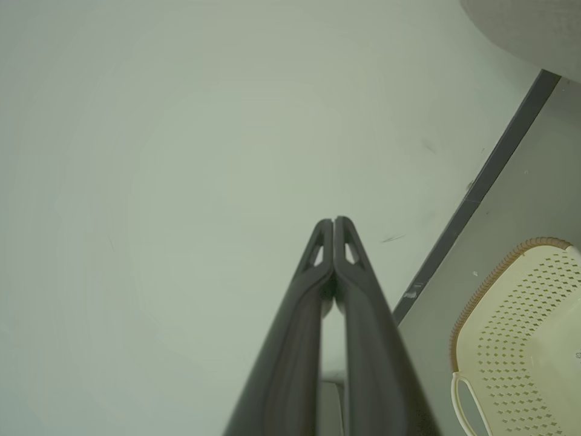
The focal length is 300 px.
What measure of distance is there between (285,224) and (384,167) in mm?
246

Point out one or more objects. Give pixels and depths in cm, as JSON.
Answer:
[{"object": "basket", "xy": [512, 339], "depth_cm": 45.6}]

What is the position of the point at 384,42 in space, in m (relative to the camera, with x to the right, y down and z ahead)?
(0.142, -0.268, 0.436)

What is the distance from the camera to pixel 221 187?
608mm

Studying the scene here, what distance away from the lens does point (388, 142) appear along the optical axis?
541 mm

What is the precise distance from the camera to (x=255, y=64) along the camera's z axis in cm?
46.1

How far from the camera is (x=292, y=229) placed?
68.0cm

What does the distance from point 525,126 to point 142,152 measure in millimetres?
709

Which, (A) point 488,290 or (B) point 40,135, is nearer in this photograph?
(A) point 488,290

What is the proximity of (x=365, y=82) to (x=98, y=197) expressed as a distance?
1.813ft

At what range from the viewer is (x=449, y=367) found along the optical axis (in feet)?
2.18

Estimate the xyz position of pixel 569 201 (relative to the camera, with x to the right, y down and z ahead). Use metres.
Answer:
(0.448, -0.027, 0.428)

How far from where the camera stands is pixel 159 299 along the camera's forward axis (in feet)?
2.74

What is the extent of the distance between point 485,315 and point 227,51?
1.868 feet

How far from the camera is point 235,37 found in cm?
43.8

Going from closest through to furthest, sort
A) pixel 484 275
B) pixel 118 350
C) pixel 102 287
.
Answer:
pixel 484 275 < pixel 102 287 < pixel 118 350

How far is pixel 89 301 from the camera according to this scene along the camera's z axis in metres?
0.83

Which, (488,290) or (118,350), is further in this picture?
(118,350)
